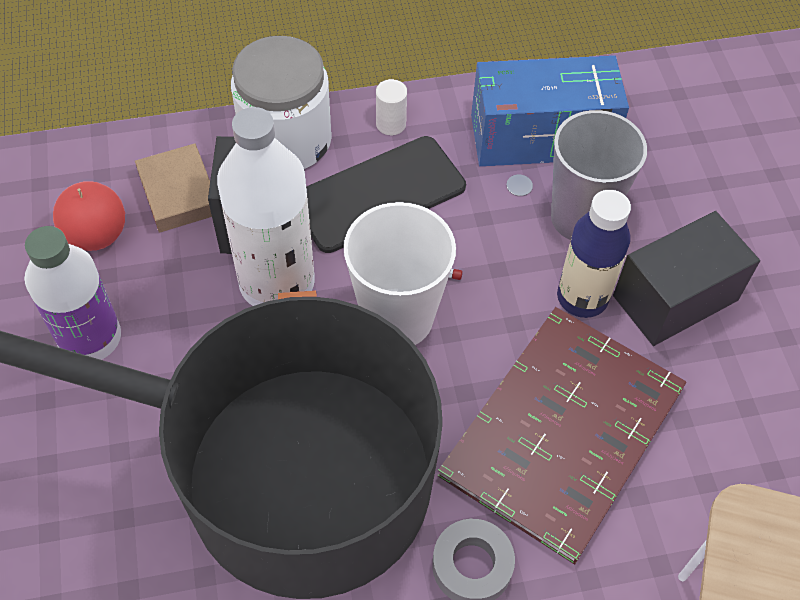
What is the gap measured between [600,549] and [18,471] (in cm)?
46.4

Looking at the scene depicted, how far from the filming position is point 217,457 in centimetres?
85.3

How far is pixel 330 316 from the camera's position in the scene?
0.819 meters

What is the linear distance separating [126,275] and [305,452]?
0.239 m

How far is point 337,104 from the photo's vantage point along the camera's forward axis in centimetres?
105.6

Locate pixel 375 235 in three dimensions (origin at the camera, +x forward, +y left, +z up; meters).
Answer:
(0.876, 0.020, 0.053)

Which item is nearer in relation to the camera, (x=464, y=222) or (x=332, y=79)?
(x=464, y=222)

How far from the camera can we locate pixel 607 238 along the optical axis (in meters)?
0.840

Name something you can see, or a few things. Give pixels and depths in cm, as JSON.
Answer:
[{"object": "bottle", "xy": [70, 294], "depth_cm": 81.5}, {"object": "jar", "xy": [286, 92], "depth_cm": 92.9}]

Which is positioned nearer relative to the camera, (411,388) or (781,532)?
(781,532)

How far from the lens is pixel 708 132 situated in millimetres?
1045

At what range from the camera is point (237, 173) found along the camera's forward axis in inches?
31.18

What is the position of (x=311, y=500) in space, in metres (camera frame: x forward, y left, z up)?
(0.836, 0.070, -0.158)

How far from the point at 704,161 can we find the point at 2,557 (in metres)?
0.716

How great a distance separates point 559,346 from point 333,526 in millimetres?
244

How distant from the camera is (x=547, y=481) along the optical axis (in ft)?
2.752

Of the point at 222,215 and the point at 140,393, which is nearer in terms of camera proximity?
the point at 140,393

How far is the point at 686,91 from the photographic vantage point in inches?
42.22
